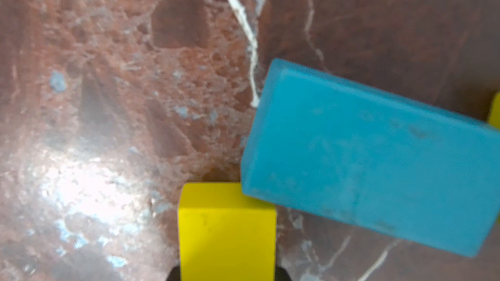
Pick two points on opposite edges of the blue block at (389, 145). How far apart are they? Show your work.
Physical size ≈ 3.0 cm
Opposite edges: (364, 226), (404, 97)
Size in pixels = √((404 − 364)² + (226 − 97)²) = 135 px
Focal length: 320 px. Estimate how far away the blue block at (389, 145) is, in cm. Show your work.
Depth = focal length × physical size ÷ size in pixels = 320 × 3.0 ÷ 135 = 7.1 cm
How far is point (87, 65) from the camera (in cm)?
8.2
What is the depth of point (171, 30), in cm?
7.9
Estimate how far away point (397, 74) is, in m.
0.081
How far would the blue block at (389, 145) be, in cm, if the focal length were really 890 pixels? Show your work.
Depth = focal length × physical size ÷ size in pixels = 890 × 3.0 ÷ 135 = 19.8 cm
